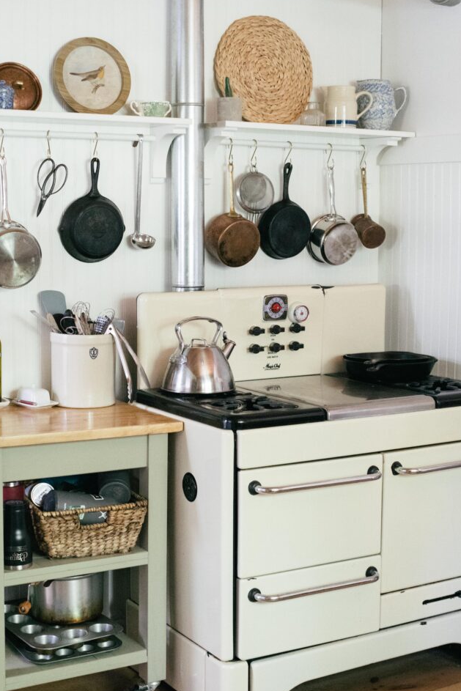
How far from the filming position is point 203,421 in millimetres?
2461

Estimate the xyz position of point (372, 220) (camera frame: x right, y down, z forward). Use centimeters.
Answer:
(51, -45, 340)

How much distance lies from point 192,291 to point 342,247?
0.63m

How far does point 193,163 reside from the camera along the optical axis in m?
2.93

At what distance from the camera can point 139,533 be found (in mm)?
2590

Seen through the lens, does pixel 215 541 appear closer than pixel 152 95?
Yes

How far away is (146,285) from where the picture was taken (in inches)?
119

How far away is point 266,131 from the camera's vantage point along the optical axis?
308 cm

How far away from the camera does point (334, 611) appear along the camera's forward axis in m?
2.54

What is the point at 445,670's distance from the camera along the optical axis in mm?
2845

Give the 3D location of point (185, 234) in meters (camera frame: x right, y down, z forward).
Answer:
(-0.14, -0.34, 2.95)

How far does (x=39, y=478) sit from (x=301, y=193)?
1428mm

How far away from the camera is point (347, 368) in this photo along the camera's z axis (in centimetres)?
307

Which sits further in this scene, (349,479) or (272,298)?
(272,298)

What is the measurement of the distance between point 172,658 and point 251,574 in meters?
0.44

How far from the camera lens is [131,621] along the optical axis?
274cm

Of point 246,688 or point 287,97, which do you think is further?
point 287,97

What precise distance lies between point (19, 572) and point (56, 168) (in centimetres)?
117

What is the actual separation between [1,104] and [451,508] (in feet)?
5.55

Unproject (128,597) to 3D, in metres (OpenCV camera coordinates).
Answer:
(-0.30, 0.74, 2.80)

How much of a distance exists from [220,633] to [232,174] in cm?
147
